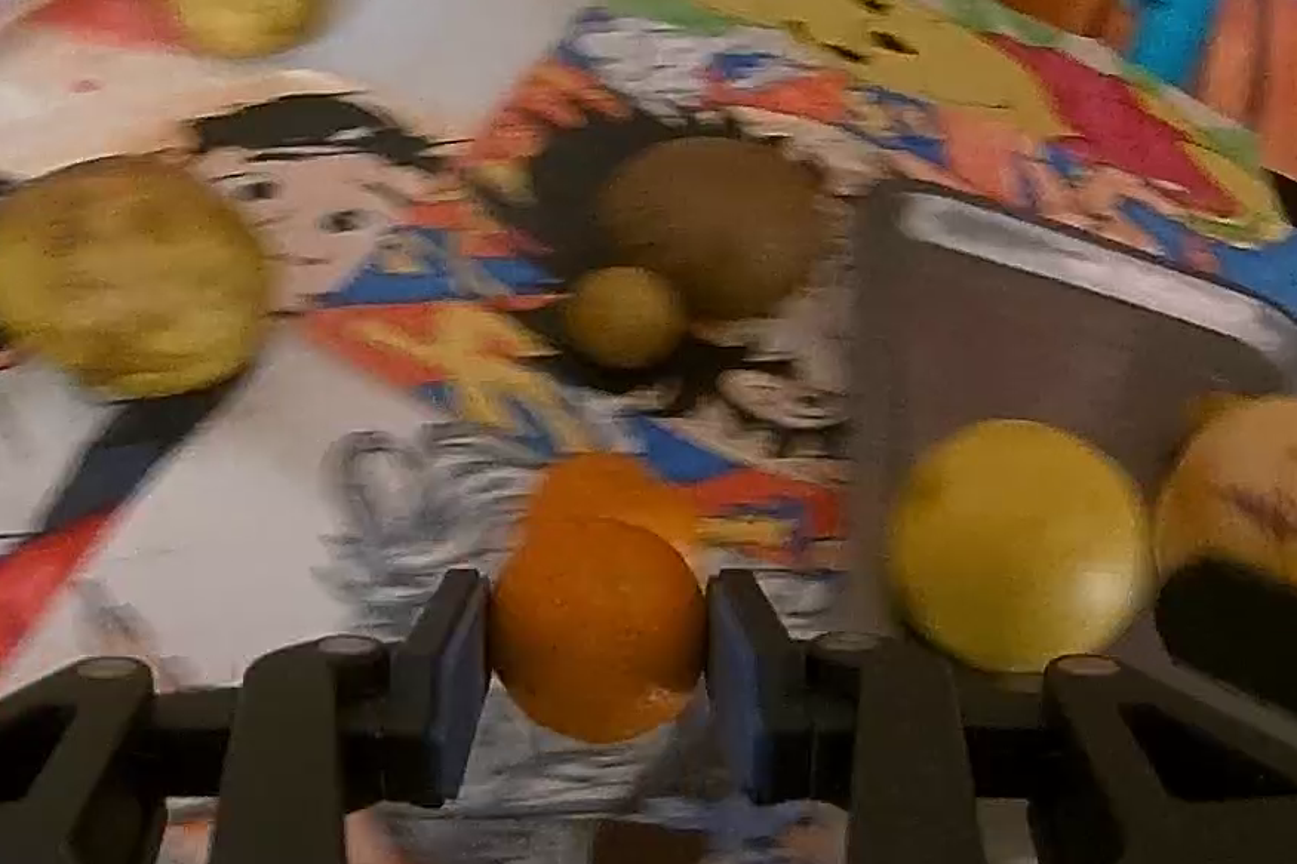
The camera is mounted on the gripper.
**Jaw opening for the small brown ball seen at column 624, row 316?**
3.1 cm

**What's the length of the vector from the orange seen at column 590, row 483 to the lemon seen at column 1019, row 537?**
9.0 cm

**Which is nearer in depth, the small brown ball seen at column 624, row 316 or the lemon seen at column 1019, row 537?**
The lemon

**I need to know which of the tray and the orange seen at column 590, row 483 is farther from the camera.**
The tray

